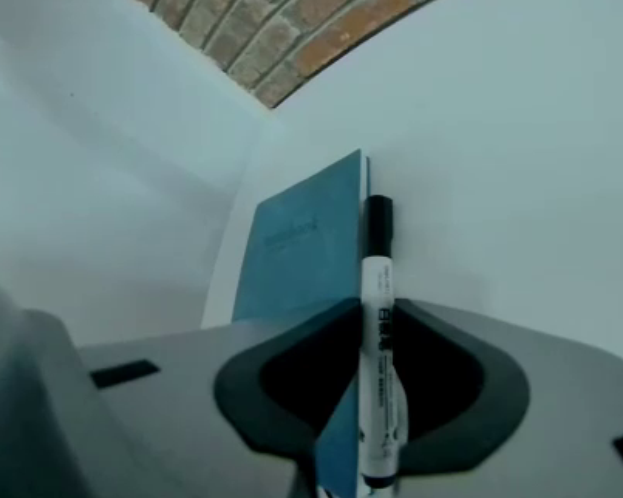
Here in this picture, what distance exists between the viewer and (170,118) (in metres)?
0.319

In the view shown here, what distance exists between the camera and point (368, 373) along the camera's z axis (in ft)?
0.393

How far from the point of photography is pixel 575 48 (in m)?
0.046

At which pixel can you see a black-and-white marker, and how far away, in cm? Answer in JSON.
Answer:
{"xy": [377, 325], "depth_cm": 11.9}

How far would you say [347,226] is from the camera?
0.144 m

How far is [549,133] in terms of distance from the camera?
0.217 feet

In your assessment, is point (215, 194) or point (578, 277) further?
point (215, 194)

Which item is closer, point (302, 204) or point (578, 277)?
point (578, 277)

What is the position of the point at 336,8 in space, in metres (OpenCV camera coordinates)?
(0.009, -0.326, 0.219)

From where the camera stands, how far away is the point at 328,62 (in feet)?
0.999

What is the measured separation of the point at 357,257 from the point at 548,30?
218mm

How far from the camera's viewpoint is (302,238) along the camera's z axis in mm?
178

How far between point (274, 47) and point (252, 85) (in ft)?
0.314

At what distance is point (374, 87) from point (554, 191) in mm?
195

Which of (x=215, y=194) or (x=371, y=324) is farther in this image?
(x=215, y=194)

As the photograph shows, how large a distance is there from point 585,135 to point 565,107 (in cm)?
2.2

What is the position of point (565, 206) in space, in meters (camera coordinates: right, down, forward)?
(0.105, -0.011, 0.061)

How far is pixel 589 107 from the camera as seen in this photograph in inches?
1.87
